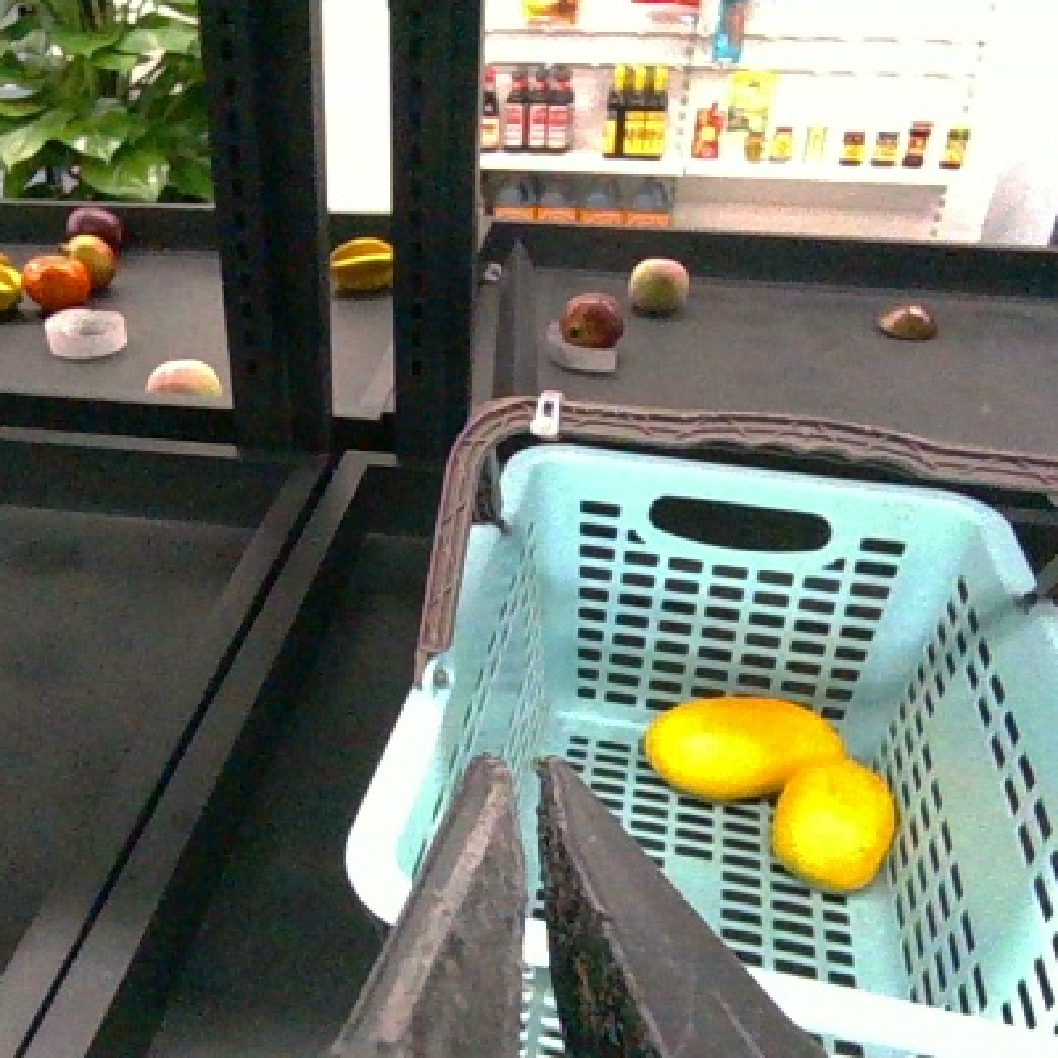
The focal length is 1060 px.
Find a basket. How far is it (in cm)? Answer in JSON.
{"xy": [1019, 980], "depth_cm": 42.7}
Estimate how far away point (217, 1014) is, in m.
0.527
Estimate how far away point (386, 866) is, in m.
0.375
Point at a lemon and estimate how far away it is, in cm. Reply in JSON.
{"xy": [713, 747], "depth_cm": 63.1}
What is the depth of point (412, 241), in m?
0.845
